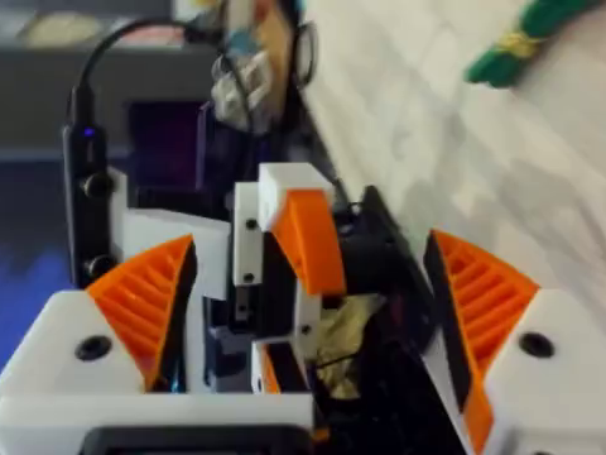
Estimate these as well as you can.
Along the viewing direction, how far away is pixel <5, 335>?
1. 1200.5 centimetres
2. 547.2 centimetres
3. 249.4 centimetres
3
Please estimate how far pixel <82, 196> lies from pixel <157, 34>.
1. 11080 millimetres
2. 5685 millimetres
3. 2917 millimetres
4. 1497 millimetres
3
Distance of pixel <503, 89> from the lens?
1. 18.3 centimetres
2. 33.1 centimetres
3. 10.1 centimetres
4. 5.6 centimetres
2
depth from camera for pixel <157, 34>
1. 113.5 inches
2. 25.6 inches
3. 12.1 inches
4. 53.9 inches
1
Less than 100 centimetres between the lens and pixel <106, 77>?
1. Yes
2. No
2
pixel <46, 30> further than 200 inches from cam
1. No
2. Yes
1
